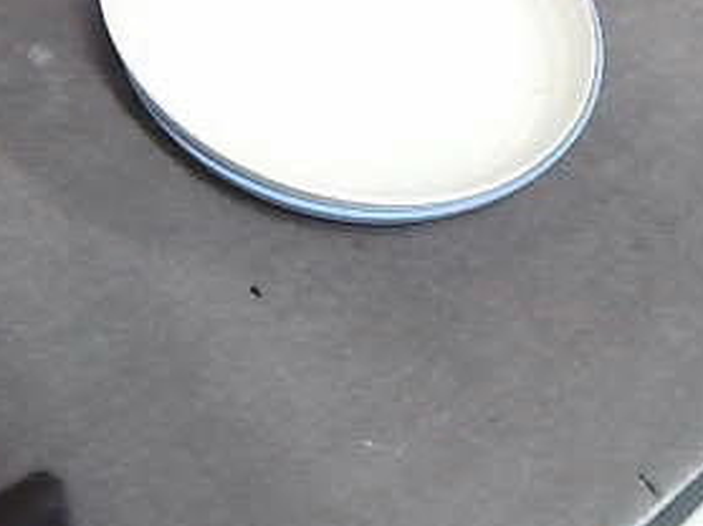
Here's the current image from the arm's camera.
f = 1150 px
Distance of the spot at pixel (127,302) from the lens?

Approximately 42.2 centimeters.

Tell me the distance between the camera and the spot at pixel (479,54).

It's about 48.4 centimeters away.

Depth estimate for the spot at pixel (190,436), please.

39.8 centimeters.

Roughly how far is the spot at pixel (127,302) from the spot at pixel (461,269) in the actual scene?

About 12.3 centimeters apart.

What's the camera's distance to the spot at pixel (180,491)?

Estimated at 38.8 centimeters.

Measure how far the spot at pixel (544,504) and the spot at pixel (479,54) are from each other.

Best guess: 19.4 centimeters.

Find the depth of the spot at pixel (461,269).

It's roughly 44.3 centimeters from the lens.

